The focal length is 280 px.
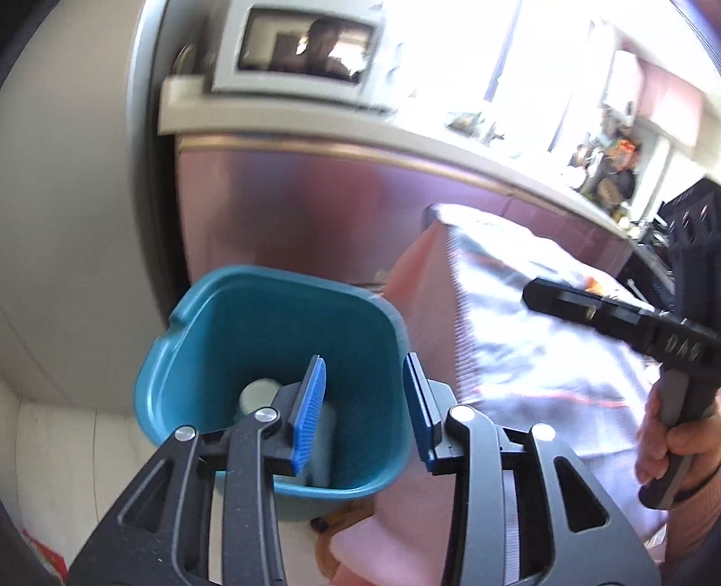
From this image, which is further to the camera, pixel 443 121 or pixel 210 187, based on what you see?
pixel 443 121

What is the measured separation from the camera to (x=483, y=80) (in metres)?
0.942

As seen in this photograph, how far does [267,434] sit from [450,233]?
0.243 metres

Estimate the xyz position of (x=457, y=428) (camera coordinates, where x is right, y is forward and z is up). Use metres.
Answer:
(0.028, 0.073, -0.041)

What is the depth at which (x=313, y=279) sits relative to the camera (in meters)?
0.243

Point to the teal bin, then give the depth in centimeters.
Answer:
[189,315], 19.6 centimeters

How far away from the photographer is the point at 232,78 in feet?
1.272

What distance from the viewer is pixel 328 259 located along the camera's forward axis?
539 millimetres

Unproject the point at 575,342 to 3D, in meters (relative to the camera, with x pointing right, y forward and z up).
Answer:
(0.195, 0.198, -0.048)

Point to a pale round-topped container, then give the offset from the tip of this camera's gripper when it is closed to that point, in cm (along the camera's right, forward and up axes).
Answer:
(258,392), offset (-12.0, 15.3, -8.1)

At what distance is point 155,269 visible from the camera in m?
0.389

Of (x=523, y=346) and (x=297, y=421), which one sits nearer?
(x=297, y=421)

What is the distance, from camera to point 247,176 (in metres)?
0.373

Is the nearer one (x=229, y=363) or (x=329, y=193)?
(x=229, y=363)

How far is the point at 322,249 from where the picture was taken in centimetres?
51.5

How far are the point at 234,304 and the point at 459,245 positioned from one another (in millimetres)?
222

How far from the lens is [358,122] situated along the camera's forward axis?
37.1cm

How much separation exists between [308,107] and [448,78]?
3.201ft

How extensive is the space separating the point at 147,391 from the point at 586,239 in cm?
135.7
